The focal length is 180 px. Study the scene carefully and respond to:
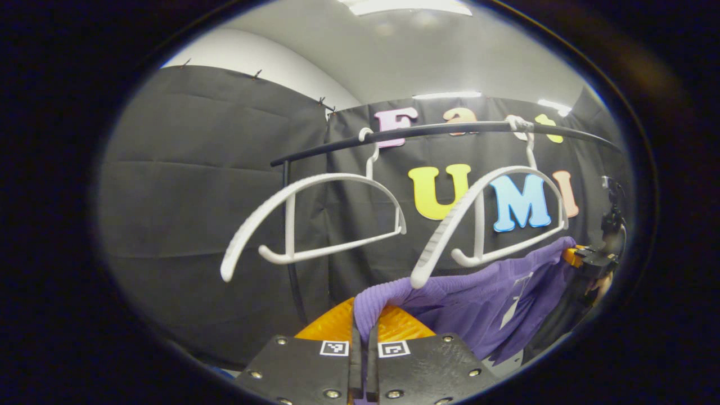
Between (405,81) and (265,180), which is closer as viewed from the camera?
(265,180)

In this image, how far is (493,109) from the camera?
74.8cm

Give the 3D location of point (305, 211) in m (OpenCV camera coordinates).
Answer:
(-0.307, 0.034, 0.973)

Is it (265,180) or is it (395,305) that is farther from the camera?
(265,180)

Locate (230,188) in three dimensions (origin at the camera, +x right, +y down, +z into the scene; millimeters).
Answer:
(-577, -90, 651)

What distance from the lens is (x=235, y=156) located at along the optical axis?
0.675m

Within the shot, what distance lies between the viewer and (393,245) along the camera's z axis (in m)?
0.828

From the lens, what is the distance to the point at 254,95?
749 mm

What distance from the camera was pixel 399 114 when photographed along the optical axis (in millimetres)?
1018

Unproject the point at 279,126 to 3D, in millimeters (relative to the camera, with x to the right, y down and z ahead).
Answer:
(-481, -542, 904)

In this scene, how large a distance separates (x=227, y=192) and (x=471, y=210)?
3.592 feet

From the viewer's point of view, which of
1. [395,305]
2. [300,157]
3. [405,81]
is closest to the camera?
[395,305]

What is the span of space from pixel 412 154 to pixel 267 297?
1.150 meters

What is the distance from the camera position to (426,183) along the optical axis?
867 mm

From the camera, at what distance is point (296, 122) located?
1.011 metres

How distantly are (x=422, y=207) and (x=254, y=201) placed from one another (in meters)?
0.813

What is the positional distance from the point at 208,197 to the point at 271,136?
0.522 m

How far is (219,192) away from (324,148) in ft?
2.038

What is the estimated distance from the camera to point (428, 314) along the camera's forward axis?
0.452ft

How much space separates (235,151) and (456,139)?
1.163 metres

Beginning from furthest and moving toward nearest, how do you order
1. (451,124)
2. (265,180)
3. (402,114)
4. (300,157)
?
(402,114)
(265,180)
(300,157)
(451,124)

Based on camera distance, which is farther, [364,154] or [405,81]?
[405,81]

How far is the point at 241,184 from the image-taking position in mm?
696
